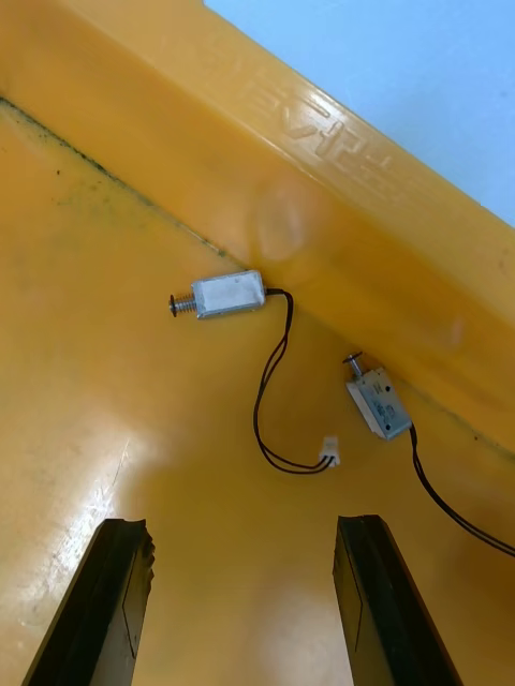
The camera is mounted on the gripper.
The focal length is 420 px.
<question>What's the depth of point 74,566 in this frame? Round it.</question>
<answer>About 13 centimeters.</answer>
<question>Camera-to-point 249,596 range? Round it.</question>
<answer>About 13 centimeters.</answer>
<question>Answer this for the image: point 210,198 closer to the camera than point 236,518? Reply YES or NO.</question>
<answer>YES.</answer>
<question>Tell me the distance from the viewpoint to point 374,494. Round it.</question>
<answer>About 14 centimeters.</answer>
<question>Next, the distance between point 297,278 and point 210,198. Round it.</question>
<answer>About 3 centimeters.</answer>
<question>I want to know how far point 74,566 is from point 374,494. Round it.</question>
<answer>About 10 centimeters.</answer>
